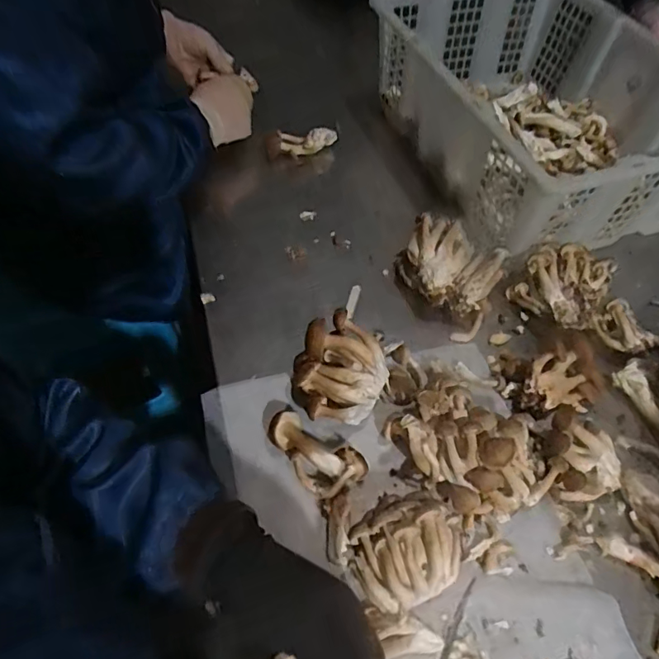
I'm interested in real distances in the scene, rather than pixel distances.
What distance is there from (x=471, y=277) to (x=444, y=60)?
1.545 ft

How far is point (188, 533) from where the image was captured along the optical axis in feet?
1.058

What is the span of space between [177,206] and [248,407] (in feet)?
0.940

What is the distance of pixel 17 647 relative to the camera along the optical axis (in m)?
0.209

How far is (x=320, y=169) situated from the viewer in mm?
783

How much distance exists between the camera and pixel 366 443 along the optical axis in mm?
497

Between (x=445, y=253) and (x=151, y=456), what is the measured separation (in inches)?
14.77

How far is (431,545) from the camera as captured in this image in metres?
0.393

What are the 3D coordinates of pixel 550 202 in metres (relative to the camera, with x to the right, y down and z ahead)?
(0.235, -0.135, 0.524)

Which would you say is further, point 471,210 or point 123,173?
point 471,210

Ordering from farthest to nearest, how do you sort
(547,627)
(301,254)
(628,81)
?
(628,81) → (301,254) → (547,627)

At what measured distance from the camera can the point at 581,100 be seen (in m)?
0.754

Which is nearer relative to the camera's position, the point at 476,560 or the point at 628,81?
the point at 476,560

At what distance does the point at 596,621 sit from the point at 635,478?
0.130 m

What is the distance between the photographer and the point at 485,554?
43.1cm

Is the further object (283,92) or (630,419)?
(283,92)

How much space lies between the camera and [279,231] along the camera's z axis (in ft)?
2.230

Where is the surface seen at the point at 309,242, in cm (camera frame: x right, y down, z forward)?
(-2.7, -11.5, 65.1)

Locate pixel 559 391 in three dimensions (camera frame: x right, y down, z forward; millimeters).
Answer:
(235, 64, 504)

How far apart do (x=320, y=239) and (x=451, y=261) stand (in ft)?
0.599

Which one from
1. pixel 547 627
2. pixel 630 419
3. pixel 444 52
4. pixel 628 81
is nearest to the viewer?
pixel 547 627

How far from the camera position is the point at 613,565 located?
436mm

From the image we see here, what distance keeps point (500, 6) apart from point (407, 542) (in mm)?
792
